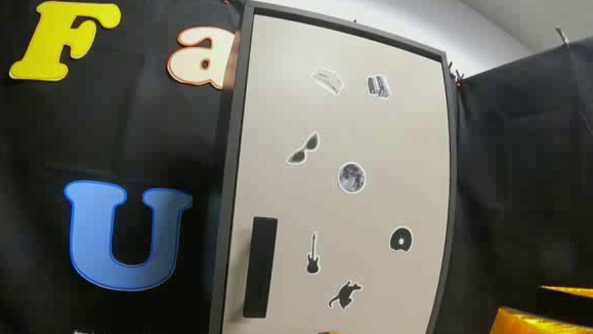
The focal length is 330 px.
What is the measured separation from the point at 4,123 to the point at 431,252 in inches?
39.37

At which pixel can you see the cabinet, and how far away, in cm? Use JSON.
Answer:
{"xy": [339, 239], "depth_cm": 44.3}

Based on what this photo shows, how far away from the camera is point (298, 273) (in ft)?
1.38

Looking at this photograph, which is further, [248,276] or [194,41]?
[194,41]

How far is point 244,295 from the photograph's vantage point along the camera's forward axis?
390 millimetres

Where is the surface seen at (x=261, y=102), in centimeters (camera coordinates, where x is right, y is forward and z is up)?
(-4.6, 44.0, 10.0)

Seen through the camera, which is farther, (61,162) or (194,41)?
(194,41)

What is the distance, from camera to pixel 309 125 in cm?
45.5

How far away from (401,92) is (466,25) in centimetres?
165.8

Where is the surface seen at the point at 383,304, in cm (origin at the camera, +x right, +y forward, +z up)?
(14.2, 45.1, -23.4)

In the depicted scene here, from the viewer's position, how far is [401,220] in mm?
477

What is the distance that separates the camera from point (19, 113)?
0.61 meters

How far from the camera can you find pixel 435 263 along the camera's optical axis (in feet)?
1.60

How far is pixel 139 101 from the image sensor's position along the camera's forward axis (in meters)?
0.77

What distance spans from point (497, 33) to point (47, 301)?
272.2 centimetres

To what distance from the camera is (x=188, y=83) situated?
33.21 inches

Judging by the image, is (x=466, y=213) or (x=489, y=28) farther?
(x=489, y=28)

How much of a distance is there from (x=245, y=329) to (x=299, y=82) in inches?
15.71
